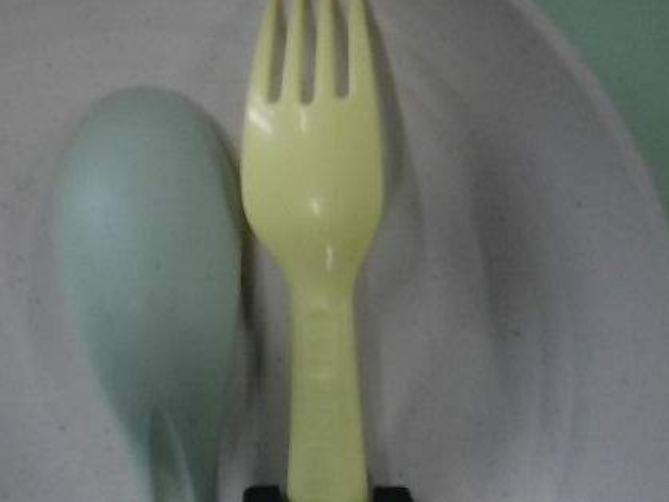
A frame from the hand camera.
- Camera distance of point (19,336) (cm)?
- About 14.7 centimetres.
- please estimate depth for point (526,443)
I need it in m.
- About 0.161 metres.
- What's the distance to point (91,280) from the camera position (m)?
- About 0.138 metres.
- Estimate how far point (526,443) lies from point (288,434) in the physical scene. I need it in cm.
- About 5.1 centimetres.
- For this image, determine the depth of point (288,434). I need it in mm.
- About 155 millimetres.
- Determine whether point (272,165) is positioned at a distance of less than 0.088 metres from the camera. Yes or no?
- No.
